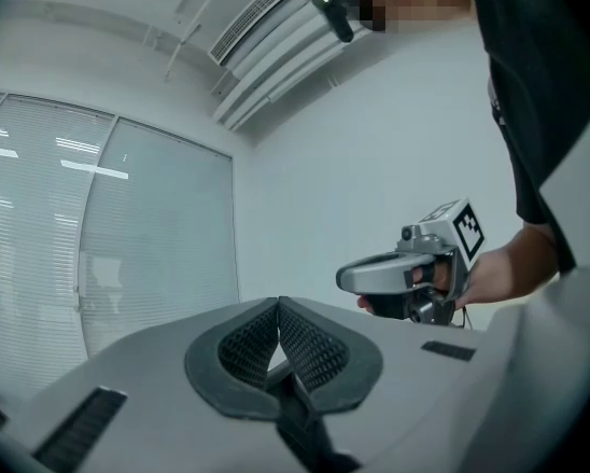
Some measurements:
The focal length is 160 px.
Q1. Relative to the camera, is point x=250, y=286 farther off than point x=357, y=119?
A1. Yes

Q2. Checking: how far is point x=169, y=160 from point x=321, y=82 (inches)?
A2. Close to 59.8 in.

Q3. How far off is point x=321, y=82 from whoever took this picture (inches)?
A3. 45.4 in from the camera.

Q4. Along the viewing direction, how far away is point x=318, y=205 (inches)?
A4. About 45.4 in.

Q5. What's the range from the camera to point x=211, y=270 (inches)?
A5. 44.0 in from the camera.

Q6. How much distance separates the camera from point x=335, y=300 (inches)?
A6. Close to 40.3 in.

